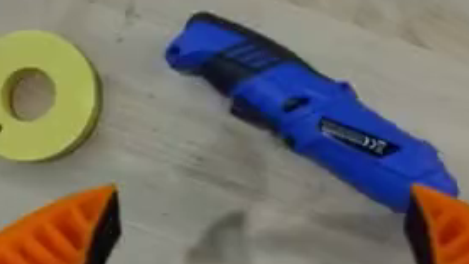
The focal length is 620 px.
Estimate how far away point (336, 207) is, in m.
0.422
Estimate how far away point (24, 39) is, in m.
0.420
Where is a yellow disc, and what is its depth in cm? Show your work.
Pixel: (43, 137)
Edge pixels: (32, 31), (32, 159)
Apparent size = 159 − 31 = 128 px
True size ≈ 8.8 cm
Distance = focal length × true size / apparent size = 620 × 8.8 / 128 = 42.6 cm
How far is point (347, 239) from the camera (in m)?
0.420
